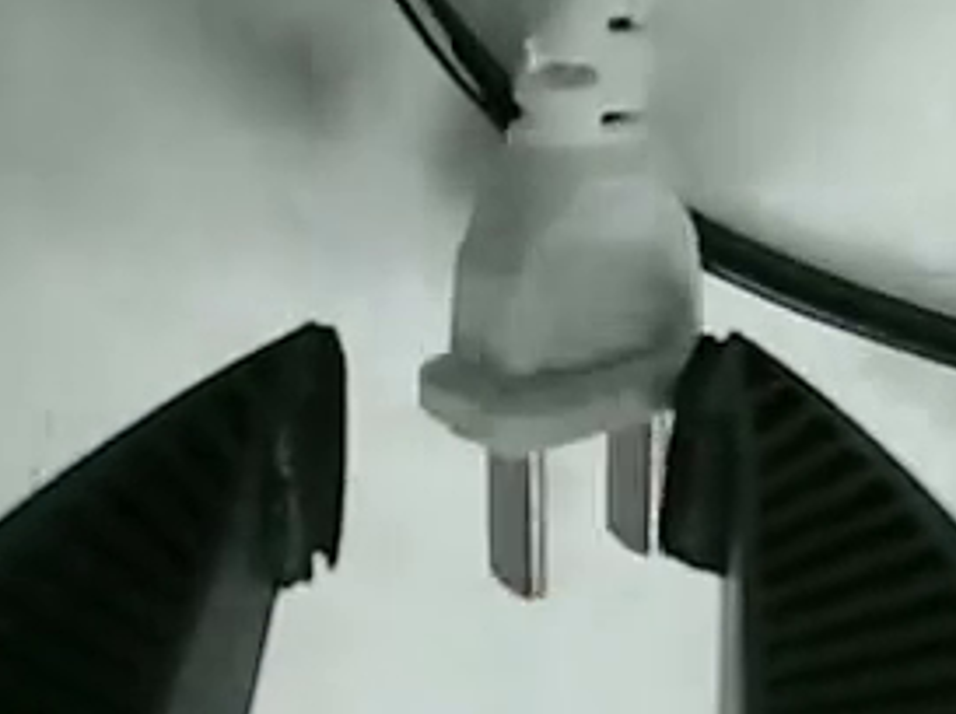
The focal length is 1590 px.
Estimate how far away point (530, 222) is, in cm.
12.1
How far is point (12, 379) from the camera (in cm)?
14.7
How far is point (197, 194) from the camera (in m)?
0.138
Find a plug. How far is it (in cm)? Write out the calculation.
Location: (576, 264)
Edge pixels: (463, 240), (700, 289)
Span in the image = √((700 - 463)² + (289 - 240)²) = 242 px
True span ≈ 1.9 cm
Depth = focal length · true span / span in the image = 1590 · 1.9 / 242 = 12.5 cm
